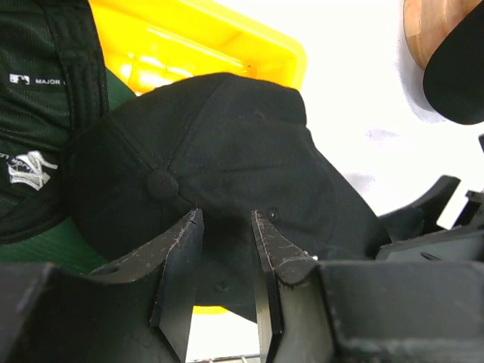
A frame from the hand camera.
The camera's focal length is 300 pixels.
To tow the yellow tray at (159, 43) closer to the centre of the photo, which side of it should the rope be tied to, right or left?
Right
If a curtain were drawn across the photo starting from the right edge, would the yellow tray at (159, 43) be hidden before the centre is?
No
